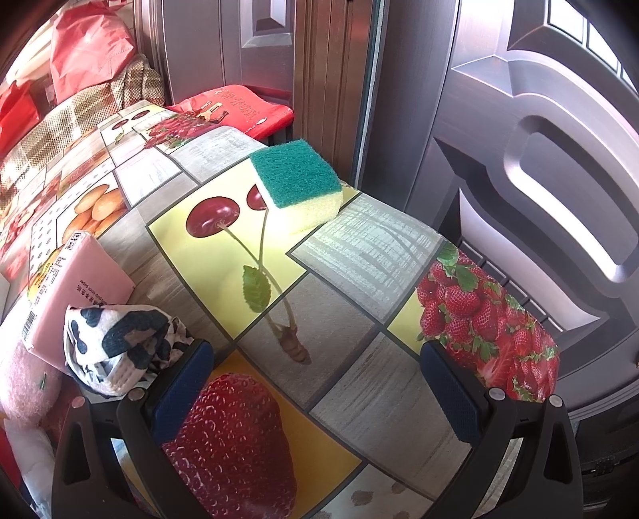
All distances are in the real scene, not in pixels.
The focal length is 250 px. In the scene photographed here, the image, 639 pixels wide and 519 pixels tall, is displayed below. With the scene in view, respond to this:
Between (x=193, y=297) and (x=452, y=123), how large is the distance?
0.376 m

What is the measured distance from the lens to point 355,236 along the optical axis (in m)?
0.145

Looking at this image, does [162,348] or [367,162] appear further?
[367,162]

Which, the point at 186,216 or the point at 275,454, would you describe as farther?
the point at 186,216

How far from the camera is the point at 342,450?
8.7cm

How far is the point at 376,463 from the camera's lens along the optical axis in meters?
0.082

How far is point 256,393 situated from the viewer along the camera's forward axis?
10.1cm

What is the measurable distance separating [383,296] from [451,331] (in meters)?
0.042

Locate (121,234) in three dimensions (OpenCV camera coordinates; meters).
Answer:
(-0.155, -0.029, 0.149)

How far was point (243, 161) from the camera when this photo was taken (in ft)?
0.633

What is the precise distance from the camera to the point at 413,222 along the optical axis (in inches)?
5.88

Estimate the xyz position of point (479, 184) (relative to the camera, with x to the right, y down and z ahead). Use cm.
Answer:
(24.7, -13.1, 29.8)

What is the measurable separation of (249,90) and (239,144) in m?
0.487

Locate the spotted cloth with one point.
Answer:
(120,343)

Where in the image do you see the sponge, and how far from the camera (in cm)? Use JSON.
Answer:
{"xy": [300, 186], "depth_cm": 13.0}

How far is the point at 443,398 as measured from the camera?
79mm

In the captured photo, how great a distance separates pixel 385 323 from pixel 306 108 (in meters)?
0.309

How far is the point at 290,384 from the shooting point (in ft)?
0.341

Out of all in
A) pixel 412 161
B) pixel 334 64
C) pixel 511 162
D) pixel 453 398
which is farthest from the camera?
pixel 412 161
